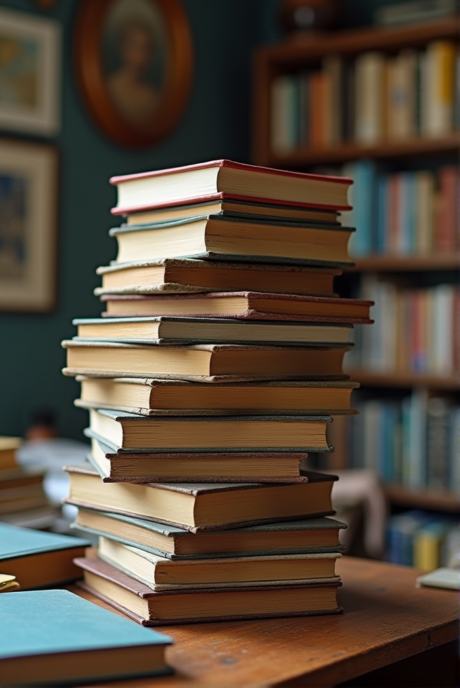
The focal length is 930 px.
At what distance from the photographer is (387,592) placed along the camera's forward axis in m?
1.02

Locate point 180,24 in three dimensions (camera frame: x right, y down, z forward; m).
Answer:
(-0.18, -1.17, 3.40)

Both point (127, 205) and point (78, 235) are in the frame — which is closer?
point (127, 205)

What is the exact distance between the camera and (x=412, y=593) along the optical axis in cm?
102

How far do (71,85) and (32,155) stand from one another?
0.31 metres

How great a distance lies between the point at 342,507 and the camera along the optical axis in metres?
2.58

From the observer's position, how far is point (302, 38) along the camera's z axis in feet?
11.2

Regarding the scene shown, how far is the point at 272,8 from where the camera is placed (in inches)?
150

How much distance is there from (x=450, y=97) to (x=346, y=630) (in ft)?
8.37

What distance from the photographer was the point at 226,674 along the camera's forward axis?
2.38ft

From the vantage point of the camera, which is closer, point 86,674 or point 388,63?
point 86,674

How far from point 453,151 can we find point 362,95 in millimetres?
376

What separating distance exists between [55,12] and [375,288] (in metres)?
1.40

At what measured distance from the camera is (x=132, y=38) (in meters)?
3.27

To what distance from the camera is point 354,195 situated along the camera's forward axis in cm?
324

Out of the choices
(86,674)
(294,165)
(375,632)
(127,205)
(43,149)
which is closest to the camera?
(86,674)

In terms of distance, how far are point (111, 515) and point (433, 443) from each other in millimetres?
2250

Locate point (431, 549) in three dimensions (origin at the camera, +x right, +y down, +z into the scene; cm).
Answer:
(64, 65, 296)

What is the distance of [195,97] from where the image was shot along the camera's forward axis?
3.53 meters

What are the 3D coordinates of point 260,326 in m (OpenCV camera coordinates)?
(0.03, -0.02, 0.91)

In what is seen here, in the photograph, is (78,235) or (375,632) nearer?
(375,632)

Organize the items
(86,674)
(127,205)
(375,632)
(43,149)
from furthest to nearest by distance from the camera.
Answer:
(43,149) > (127,205) > (375,632) > (86,674)

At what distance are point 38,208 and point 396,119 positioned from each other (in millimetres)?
1260
